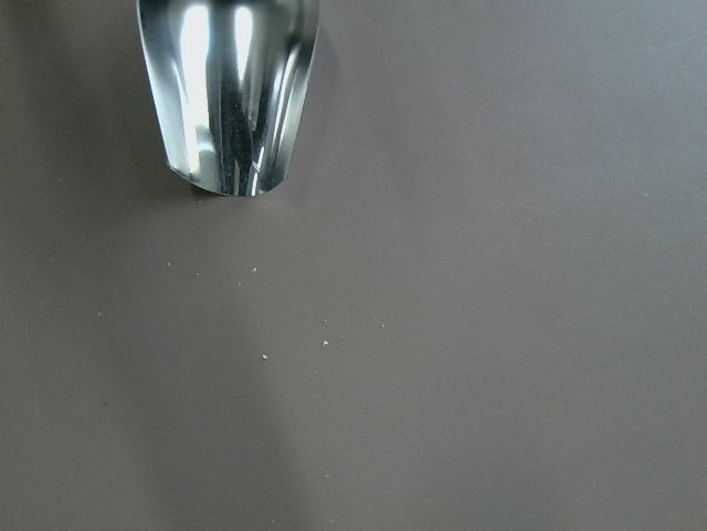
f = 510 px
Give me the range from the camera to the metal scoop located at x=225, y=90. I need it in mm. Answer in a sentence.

Along the camera's viewing axis, the metal scoop located at x=225, y=90 is 291 millimeters out.

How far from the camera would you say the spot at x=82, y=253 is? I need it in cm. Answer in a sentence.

The range from the camera to the spot at x=82, y=253 is 32.1 centimeters.

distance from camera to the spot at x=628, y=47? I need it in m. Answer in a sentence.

The distance between the lens and the spot at x=628, y=47 is 0.317 meters.

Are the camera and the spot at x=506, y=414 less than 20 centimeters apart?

No.

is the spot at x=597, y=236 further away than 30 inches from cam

No.

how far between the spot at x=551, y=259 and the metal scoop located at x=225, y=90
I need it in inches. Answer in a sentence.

Taking depth into account, the spot at x=551, y=259 and the metal scoop located at x=225, y=90 are 8.8 inches apart.

